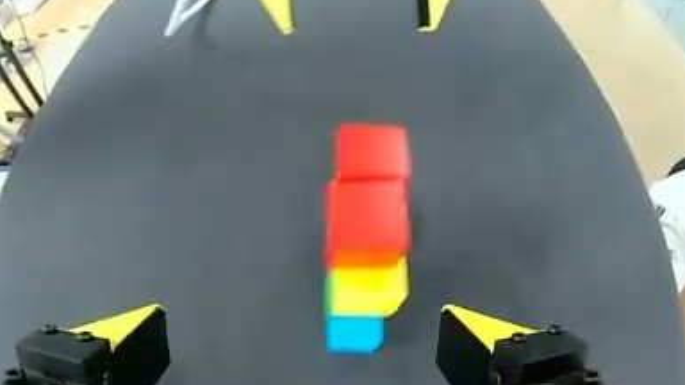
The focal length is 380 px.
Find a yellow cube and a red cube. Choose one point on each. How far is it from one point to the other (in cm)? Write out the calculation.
Yellow cube: pixel (363, 291), depth: about 15.8 cm
Red cube: pixel (370, 148), depth: about 16.1 cm
Offset across the image: about 6.2 cm
Depth offset = 16.1 - 15.8 = 0.3 cm
Total distance = sqrt(offset across the image^2 + depth offset^2) = sqrt(6.2^2 + 0.3^2) = 6.2 cm
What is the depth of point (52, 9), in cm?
203.1
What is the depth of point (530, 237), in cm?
26.1
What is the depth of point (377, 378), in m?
0.210
